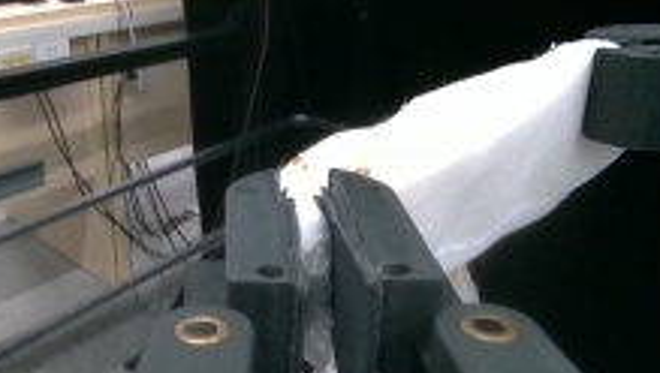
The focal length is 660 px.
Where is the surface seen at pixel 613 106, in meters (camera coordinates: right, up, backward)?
(0.065, 0.019, -0.164)

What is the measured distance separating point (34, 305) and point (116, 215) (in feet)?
1.034

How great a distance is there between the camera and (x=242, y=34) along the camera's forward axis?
1331 mm

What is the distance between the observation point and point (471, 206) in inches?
5.40

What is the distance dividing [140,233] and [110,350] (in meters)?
0.423

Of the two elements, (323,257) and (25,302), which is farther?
(25,302)

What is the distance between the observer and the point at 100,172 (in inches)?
60.66

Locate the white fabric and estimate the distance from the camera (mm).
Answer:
(441, 166), 126 mm

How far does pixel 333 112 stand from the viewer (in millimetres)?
1504

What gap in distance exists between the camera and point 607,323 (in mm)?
1220

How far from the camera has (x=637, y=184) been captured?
43.92 inches

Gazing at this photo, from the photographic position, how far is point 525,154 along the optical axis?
152 mm

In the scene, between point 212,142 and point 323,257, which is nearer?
point 323,257

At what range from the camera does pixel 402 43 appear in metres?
1.365

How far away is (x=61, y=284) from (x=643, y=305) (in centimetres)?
132.9

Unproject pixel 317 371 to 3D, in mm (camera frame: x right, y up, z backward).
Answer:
(-2, -27, -96)

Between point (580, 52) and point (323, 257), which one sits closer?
point (323, 257)

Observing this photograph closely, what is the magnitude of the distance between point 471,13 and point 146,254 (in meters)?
1.035
